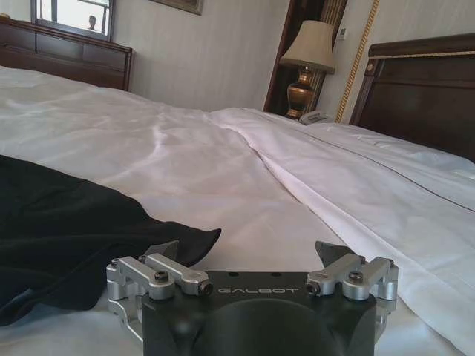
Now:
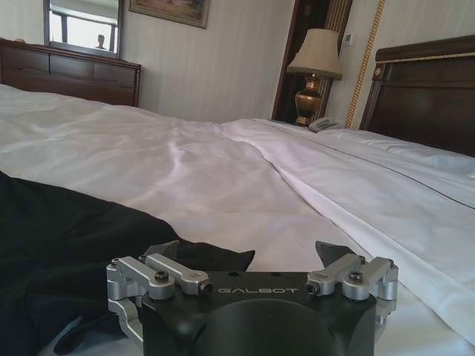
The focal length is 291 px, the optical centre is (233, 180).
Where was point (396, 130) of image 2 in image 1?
[385, 126]
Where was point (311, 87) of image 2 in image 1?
[304, 79]
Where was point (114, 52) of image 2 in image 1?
[105, 34]
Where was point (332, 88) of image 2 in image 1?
[324, 82]
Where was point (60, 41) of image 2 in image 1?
[49, 19]
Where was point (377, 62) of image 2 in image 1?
[370, 58]
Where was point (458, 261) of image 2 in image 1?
[428, 249]
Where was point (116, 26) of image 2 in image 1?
[107, 7]
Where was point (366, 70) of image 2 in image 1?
[358, 65]
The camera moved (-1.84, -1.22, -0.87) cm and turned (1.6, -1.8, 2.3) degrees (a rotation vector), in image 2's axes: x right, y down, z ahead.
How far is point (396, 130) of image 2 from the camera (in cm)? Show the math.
Match in image 1: (385, 126)
Lens distortion: small
With the camera's turn undone = (385, 126) rotated by (-1.6, 1.8, -2.3) degrees = (394, 127)
Disparity in y = 127 - 130 = -3 px, too small to triangulate
Estimated depth ~ 163.4 cm
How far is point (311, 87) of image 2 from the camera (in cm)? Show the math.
Match in image 1: (304, 79)
Lens distortion: small
With the camera's turn undone = (304, 79) rotated by (-1.6, 1.8, -2.3) degrees = (309, 84)
Disparity in y = 84 - 87 = -3 px, too small to triangulate
Estimated depth ~ 222.9 cm
